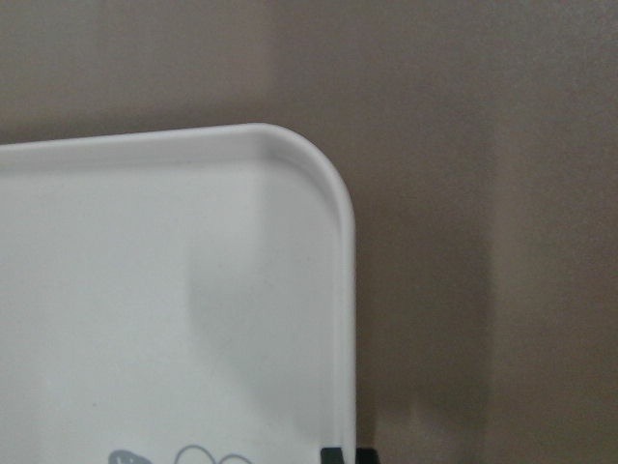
what is distance of the spot at (566, 259) to the camera
Answer in a sentence.
The range from the camera to the spot at (566, 259) is 0.144 meters.
i need the depth for the spot at (101, 111)
Tell me briefly.
The camera depth at the spot at (101, 111) is 0.220 meters.
How far away does the spot at (191, 179) sit from the point where this was shot? Answer in a sentence.
In this image, the depth of the spot at (191, 179) is roughly 0.190 meters.
Depth estimate for the spot at (133, 329), please. Answer in a sentence.
The range from the camera to the spot at (133, 329) is 0.194 meters.
How far is it from the spot at (133, 329) over to the spot at (202, 414)? Answer in a sentence.
Measured in 3D, the distance from the spot at (133, 329) to the spot at (202, 414) is 0.047 meters.
Quick check: how far is the spot at (191, 179) from the spot at (410, 28)? Answer in a sentence.
Between the spot at (191, 179) and the spot at (410, 28), the distance is 0.105 meters.
How far do you reckon the spot at (376, 401) is from the spot at (101, 111)? Answer in a sentence.
Going straight from the spot at (376, 401) to the spot at (101, 111) covers 0.185 meters.
